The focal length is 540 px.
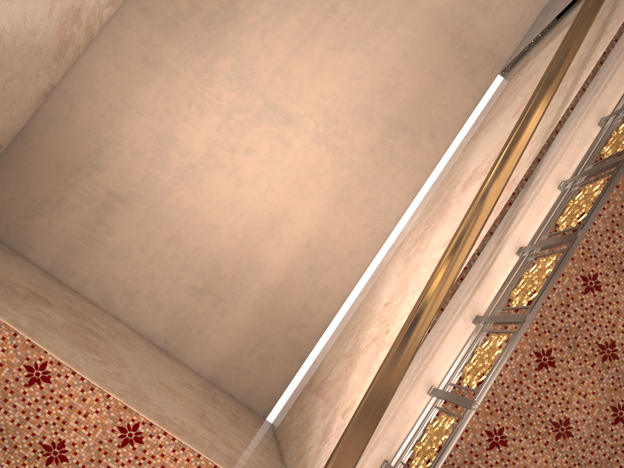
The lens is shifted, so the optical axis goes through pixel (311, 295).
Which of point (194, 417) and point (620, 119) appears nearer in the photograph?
point (620, 119)

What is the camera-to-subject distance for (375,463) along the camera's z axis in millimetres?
2703

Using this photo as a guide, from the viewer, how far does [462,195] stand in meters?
4.36

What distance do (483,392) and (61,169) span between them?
5.16m

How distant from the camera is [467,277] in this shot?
120 inches

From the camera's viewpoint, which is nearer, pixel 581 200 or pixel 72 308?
pixel 581 200

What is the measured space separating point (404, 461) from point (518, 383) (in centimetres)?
99

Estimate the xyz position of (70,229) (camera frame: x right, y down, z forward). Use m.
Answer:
(-2.56, -0.70, 5.70)

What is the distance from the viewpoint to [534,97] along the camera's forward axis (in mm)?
3180

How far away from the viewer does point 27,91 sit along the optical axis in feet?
17.7

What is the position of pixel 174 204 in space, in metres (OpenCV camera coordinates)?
(-1.50, -0.99, 5.85)

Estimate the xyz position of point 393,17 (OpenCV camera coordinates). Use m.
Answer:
(0.96, -3.27, 6.30)

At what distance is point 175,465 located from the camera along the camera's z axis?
2.82 m

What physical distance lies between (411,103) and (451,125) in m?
0.54

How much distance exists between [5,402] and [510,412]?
2.72 meters

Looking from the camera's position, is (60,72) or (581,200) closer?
(581,200)

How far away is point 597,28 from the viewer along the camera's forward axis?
12.5ft

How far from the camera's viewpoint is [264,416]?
19.1ft

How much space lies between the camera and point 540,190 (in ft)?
9.56

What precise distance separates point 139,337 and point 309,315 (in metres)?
1.81

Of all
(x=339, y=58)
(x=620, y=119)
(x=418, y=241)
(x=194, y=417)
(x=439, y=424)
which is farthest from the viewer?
(x=339, y=58)

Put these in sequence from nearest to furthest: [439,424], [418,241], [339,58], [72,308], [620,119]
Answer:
[439,424] → [620,119] → [72,308] → [418,241] → [339,58]

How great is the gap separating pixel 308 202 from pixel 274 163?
57 cm
